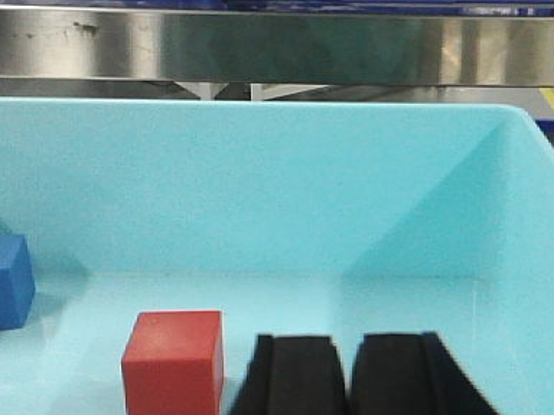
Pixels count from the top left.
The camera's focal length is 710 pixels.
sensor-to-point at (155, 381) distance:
11 inches.
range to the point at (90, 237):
16 inches.
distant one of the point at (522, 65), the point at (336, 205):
The point at (522, 65).
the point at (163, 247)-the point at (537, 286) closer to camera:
The point at (537, 286).
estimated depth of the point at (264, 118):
14 inches.
